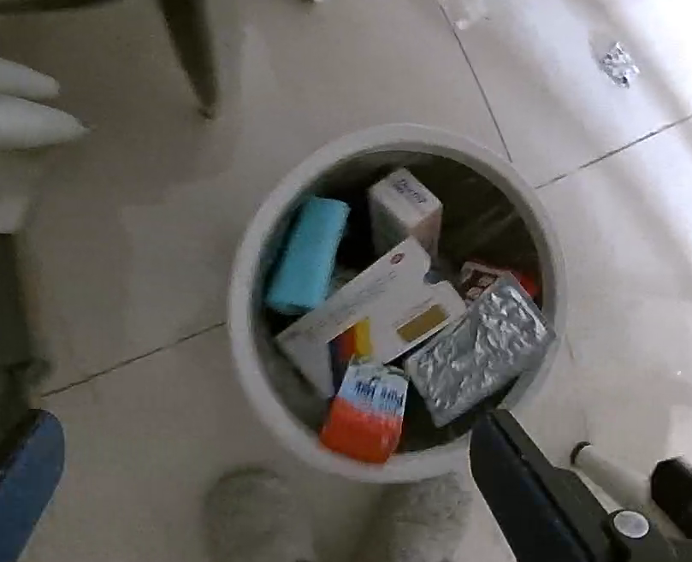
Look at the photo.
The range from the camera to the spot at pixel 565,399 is 27.1 inches.
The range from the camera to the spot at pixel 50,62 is 20.3 inches.
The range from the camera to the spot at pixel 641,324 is 27.9 inches.
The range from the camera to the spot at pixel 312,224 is 14.3 inches.
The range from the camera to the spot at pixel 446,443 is 14.9 inches.
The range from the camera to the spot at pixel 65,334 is 21.5 inches.
